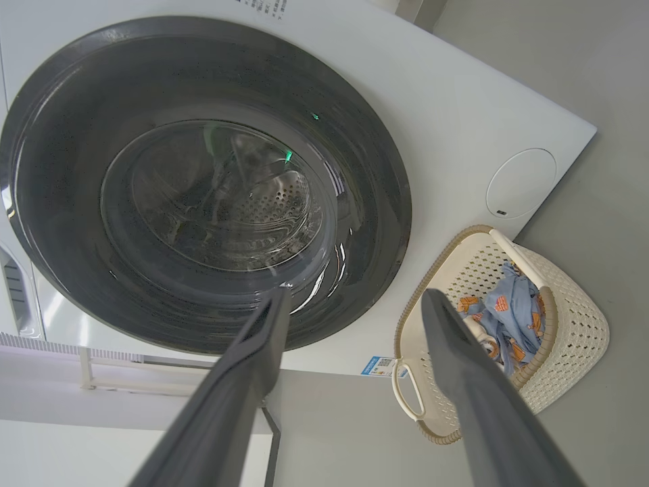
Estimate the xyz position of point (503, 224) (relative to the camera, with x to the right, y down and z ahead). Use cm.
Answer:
(27.5, -2.8, 50.0)

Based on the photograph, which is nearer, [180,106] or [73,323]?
[180,106]

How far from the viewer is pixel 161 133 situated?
1.304 feet

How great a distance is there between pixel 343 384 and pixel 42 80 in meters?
0.99

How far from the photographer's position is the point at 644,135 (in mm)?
387

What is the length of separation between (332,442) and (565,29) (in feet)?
3.82

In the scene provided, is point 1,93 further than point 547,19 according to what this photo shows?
No

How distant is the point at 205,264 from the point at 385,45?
0.40 m

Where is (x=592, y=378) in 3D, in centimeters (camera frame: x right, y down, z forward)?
(32.8, 16.6, 38.6)

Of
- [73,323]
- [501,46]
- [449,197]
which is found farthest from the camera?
[501,46]

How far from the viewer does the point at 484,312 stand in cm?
48.2

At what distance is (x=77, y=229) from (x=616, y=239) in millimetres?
679

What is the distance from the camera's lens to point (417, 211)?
469 mm

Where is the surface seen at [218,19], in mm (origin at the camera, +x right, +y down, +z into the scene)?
(-98, -208, 314)

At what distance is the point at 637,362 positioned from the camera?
34.4cm

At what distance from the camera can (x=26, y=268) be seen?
46.4 cm

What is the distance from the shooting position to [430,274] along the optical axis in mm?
537

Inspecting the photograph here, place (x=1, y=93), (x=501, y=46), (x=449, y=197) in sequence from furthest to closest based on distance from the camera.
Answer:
1. (x=501, y=46)
2. (x=449, y=197)
3. (x=1, y=93)

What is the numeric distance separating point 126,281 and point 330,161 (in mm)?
335

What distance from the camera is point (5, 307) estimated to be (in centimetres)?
50.2

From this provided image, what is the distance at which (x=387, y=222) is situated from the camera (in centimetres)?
42.5

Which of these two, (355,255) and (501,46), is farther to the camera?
(501,46)

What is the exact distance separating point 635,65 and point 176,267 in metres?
0.71
